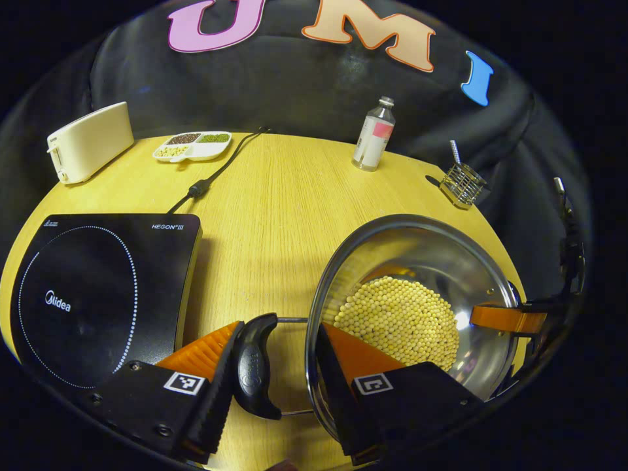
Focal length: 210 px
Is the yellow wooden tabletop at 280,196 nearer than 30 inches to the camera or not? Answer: yes
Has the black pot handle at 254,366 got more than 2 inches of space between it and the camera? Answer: yes
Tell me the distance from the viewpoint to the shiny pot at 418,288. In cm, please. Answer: 22.0 centimeters
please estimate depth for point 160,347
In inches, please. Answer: 3.6 inches
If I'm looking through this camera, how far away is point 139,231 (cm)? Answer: 14.6 centimeters
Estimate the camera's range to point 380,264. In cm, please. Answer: 20.8 centimeters
